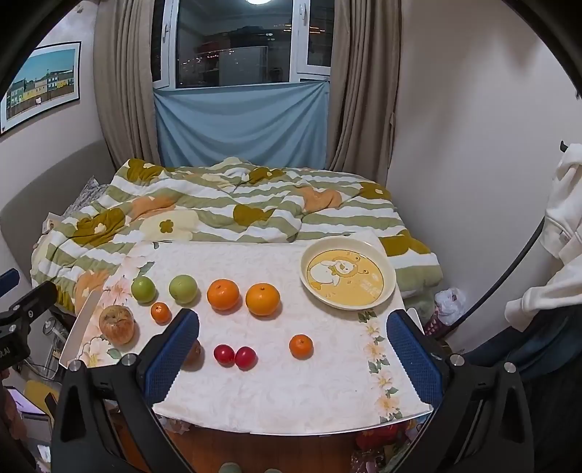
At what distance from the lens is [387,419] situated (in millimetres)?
229

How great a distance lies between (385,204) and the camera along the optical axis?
103.9 cm

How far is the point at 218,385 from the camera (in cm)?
27.4

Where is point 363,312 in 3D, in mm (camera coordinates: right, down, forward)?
(133, 118, 388)

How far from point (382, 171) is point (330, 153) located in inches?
15.39

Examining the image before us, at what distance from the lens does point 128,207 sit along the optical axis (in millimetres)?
884

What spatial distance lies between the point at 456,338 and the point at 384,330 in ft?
2.157

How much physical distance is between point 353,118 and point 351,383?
1445mm

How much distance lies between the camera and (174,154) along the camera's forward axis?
4.872 feet

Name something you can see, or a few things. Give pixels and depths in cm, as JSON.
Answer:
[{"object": "plate", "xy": [389, 277], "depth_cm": 42.2}, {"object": "counter", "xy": [327, 393], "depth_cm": 27.4}, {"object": "small orange", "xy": [301, 346], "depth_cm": 31.0}, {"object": "brownish wrinkled apple", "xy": [116, 324], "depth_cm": 27.2}]

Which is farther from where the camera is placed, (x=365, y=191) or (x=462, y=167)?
(x=365, y=191)

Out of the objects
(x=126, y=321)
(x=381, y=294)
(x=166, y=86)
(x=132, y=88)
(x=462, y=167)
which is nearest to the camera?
(x=126, y=321)

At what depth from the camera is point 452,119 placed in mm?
658

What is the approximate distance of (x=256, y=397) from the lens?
26.5 centimetres

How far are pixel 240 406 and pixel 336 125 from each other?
152.7 centimetres

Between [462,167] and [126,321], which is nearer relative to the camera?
[126,321]

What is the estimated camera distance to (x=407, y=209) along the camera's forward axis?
115.6 centimetres

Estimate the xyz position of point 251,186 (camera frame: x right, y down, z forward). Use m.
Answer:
(-0.223, -0.350, 1.207)
